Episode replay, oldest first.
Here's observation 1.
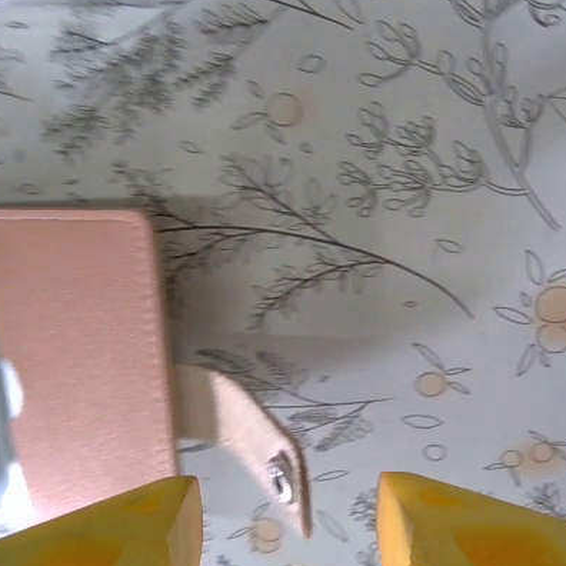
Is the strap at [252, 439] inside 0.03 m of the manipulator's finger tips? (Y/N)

N

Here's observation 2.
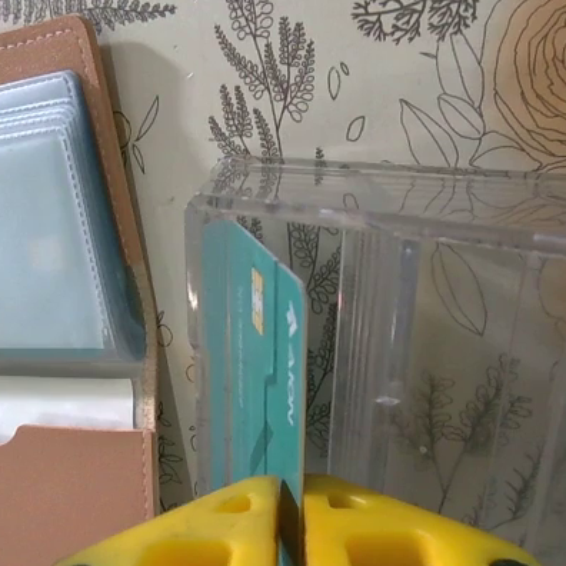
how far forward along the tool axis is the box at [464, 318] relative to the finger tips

0.034 m

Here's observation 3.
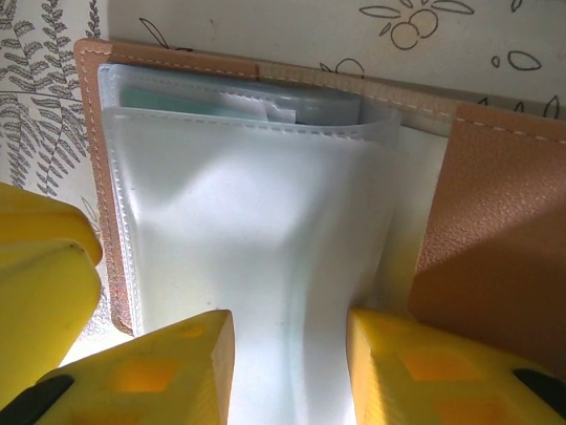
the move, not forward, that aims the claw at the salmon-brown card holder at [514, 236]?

right: 0.035 m and up: 0.035 m

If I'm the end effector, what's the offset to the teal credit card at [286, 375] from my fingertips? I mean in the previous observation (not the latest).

left: 0.001 m, up: 0.025 m and forward: 0.001 m

